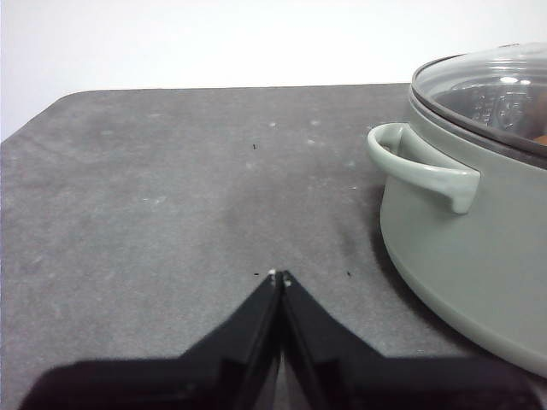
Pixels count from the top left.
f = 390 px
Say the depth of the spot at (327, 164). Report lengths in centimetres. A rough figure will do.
47 cm
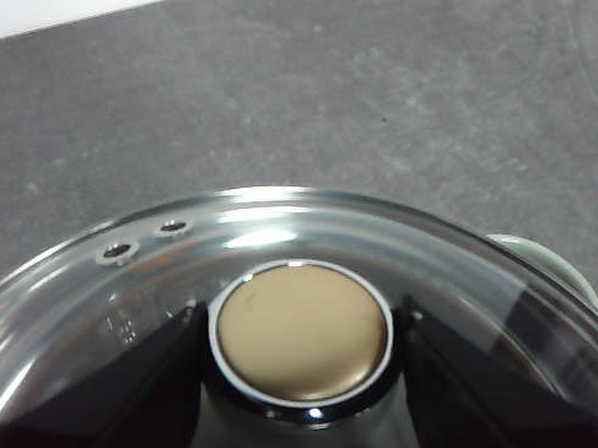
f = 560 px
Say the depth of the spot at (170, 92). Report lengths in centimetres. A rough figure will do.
51 cm
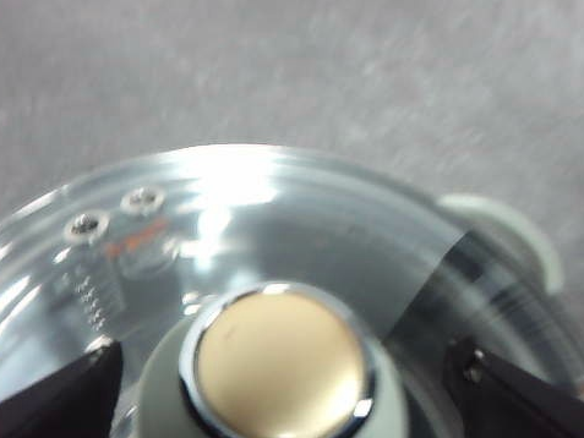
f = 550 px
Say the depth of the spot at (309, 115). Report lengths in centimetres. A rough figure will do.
46 cm
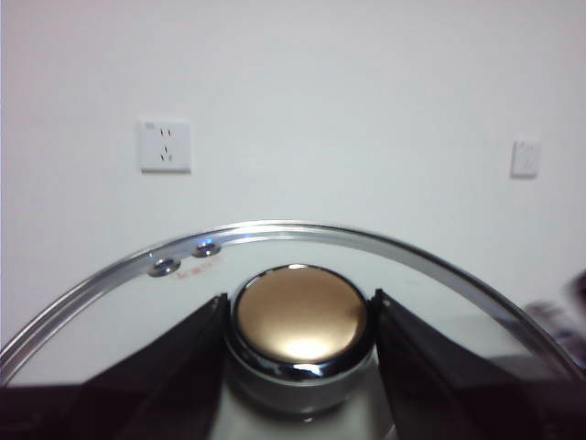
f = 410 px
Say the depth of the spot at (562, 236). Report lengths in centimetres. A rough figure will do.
112 cm
